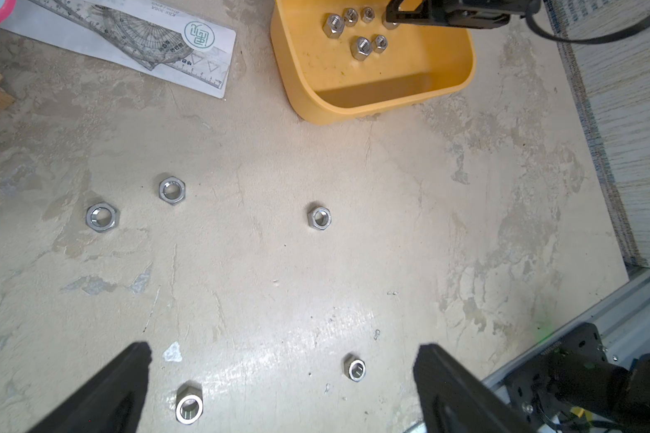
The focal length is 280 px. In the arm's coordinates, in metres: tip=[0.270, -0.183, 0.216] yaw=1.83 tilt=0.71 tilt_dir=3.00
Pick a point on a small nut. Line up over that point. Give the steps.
Small nut: pixel (334, 24)
Going straight down, the gripper lands at: (226, 288)
Error right in the picture ≈ 0.121 m
Error up in the picture ≈ 0.296 m
Picture right, in the arm's axes = (cos(yaw), sin(yaw)) = (cos(1.83), sin(1.83)) = (-0.256, 0.967)
Picture up, in the arm's axes = (-sin(yaw), cos(yaw)) = (-0.967, -0.256)
Move = error right × picture right + error up × picture up = 0.121 × (-0.256, 0.967) + 0.296 × (-0.967, -0.256) = (-0.317, 0.041) m
Target = tip + move = (0.270, -0.183) + (-0.317, 0.041) = (-0.047, -0.142) m
Distance to move = √((-0.317)² + 0.041²) = 0.320 m
Lined up before moving (within 0.02 m)? 0.320 ≥ 0.02, so no
